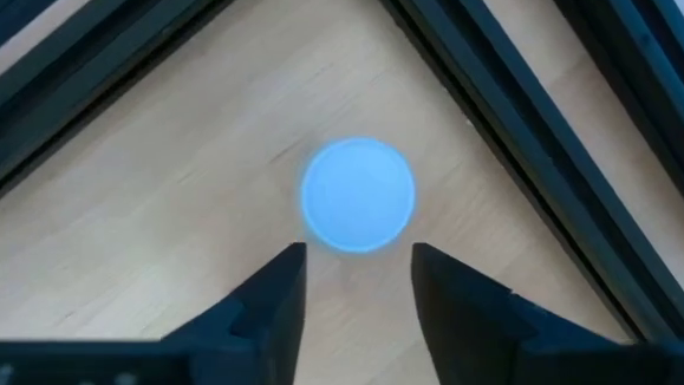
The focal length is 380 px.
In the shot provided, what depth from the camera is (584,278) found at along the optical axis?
0.544 ft

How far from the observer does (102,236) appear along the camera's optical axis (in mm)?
139

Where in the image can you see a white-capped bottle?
[357, 195]

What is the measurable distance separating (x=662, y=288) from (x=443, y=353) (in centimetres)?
11.6

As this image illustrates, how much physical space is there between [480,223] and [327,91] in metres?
0.080

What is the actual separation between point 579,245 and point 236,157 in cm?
13.2

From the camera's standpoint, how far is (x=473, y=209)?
0.155 m

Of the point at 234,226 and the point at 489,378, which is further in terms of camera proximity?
the point at 234,226

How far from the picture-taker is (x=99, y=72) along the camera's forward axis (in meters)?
0.115

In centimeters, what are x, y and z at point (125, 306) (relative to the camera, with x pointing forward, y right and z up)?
(14.4, -8.2, -4.3)

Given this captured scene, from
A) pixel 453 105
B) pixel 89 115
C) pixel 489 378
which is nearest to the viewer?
pixel 489 378

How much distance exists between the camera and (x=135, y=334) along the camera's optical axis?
0.145 m

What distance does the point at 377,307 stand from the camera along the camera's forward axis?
15.6 cm

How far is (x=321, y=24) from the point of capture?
13.7cm

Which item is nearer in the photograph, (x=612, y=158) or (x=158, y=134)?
(x=158, y=134)

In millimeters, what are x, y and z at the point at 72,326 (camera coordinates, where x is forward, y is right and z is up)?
(142, -102, -51)

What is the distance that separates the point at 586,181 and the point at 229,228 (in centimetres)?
13.0

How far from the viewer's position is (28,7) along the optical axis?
0.126 meters
